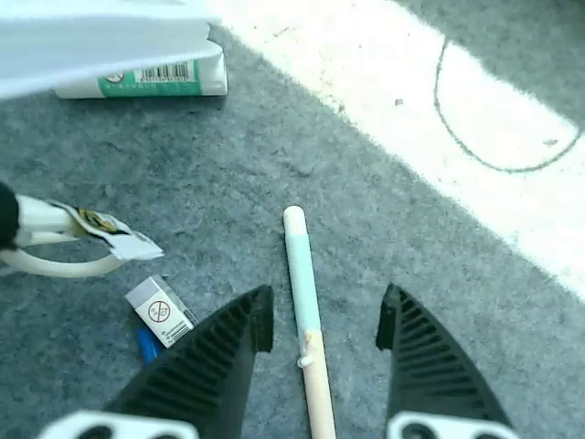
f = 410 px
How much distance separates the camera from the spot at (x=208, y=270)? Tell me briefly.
Roughly 21.1 centimeters from the viewpoint.
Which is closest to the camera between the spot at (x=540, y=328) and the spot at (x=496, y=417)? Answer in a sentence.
The nearer one is the spot at (x=496, y=417).
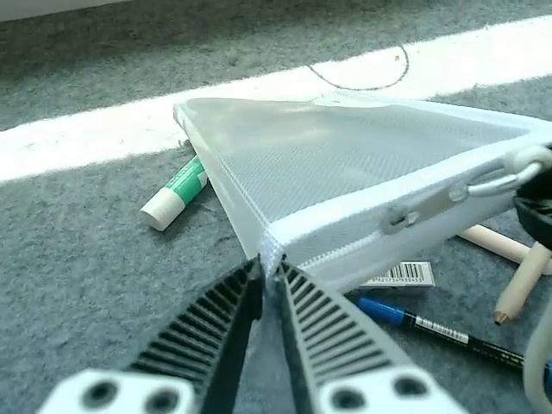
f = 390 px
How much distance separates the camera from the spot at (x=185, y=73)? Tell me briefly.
Roughly 34.6 centimeters from the viewpoint.
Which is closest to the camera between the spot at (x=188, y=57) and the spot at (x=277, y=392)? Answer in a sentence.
The nearer one is the spot at (x=277, y=392).
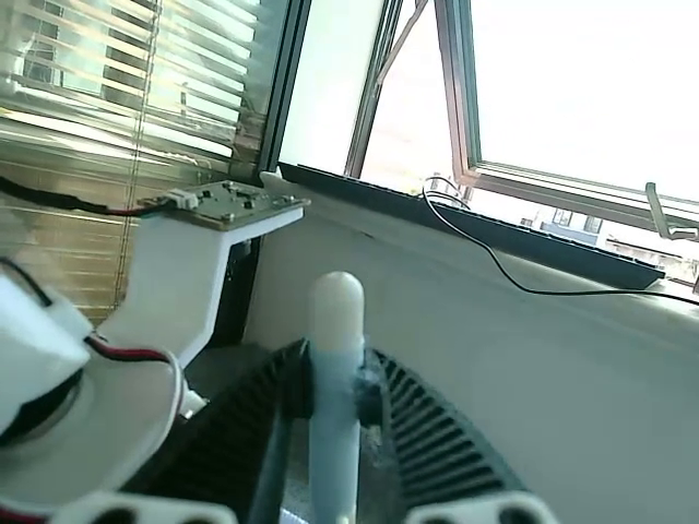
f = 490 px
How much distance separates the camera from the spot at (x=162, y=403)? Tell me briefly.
Roughly 12.2 centimeters from the viewpoint.
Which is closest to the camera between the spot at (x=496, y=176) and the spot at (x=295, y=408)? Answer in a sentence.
The nearer one is the spot at (x=295, y=408).
